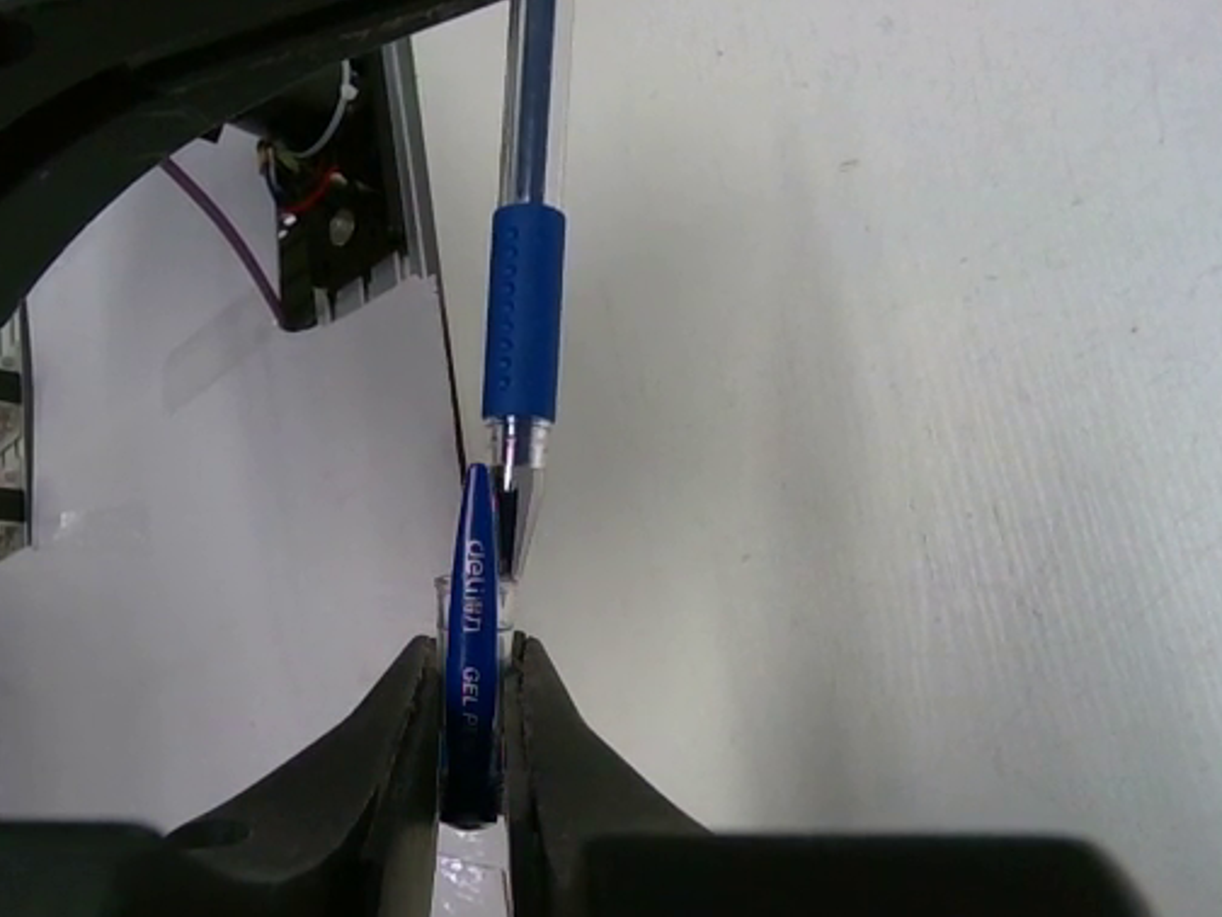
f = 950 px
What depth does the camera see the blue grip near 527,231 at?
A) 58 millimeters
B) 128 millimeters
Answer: B)
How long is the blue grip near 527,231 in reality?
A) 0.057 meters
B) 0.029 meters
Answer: B)
